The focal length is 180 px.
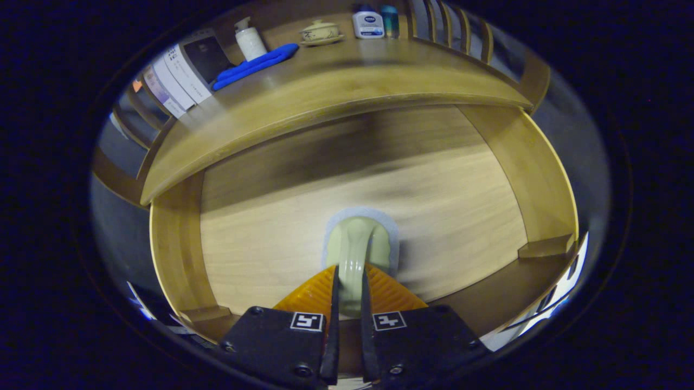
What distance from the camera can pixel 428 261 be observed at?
0.561 ft

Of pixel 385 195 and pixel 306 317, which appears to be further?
pixel 385 195

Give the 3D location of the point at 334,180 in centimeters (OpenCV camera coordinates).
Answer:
(-2.2, -2.5, 21.7)

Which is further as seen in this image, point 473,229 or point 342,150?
point 342,150

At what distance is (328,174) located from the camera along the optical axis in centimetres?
22.1

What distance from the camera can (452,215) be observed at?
186 millimetres

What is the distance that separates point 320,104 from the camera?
0.315ft

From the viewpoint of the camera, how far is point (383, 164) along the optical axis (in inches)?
8.61

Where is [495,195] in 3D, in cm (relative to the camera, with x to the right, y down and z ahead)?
(20.8, -0.4, 18.7)

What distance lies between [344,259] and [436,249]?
4.46 inches

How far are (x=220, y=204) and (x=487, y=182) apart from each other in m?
0.412

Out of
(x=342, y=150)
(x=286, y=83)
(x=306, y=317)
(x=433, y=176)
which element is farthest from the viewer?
(x=342, y=150)

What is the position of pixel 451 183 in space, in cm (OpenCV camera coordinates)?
(13.0, -2.2, 20.1)

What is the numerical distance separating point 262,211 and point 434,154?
0.253 meters

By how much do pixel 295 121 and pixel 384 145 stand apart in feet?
0.518

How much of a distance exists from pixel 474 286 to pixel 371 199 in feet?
0.623

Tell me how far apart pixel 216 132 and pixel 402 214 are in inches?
8.44

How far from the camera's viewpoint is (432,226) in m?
0.185

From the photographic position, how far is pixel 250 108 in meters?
0.108

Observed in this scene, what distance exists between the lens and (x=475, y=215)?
0.182 metres

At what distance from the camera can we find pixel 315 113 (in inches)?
3.81

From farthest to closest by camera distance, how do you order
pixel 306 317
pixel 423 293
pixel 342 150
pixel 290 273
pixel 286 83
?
pixel 342 150
pixel 290 273
pixel 423 293
pixel 286 83
pixel 306 317

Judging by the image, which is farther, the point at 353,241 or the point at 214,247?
the point at 214,247
